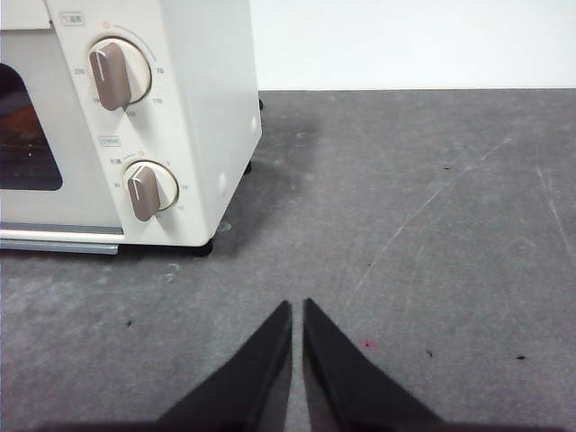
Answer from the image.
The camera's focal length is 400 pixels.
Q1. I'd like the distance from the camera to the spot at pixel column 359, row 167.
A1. ~0.46m

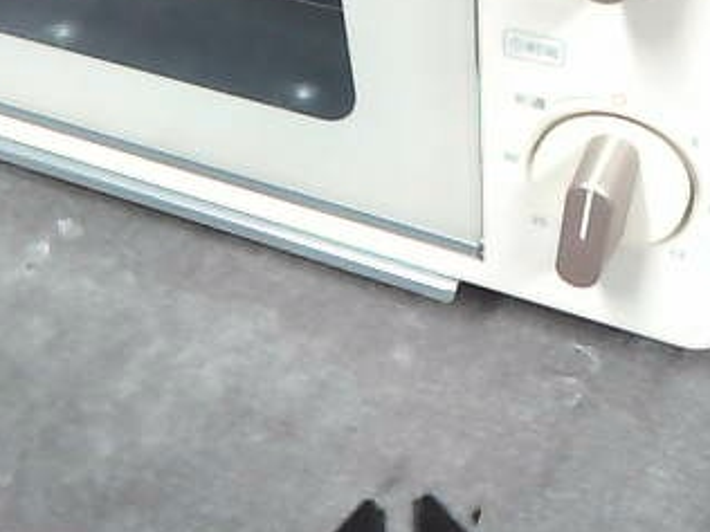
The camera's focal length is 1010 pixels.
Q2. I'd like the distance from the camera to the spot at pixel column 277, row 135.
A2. ~0.28m

